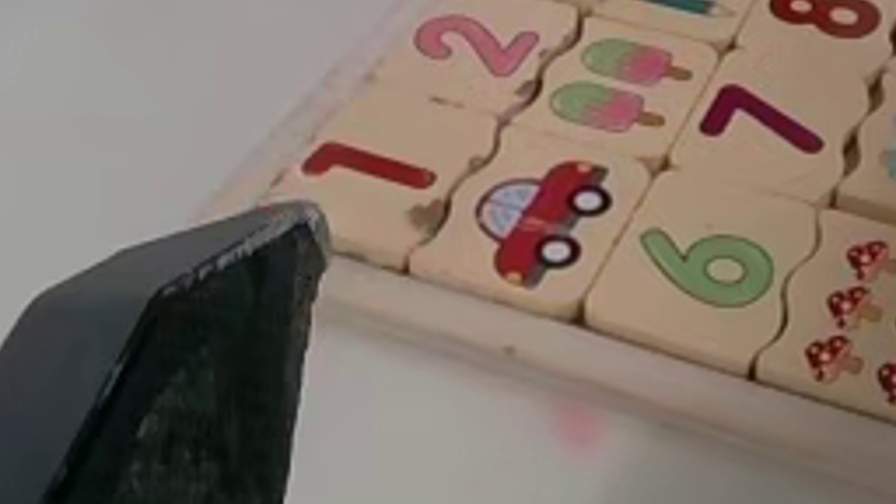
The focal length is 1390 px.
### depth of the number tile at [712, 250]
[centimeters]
21.1 cm

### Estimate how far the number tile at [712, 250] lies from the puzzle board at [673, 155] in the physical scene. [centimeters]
2.2 cm

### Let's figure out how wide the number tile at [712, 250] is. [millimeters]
25 mm

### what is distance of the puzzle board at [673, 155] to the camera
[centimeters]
22.7 cm

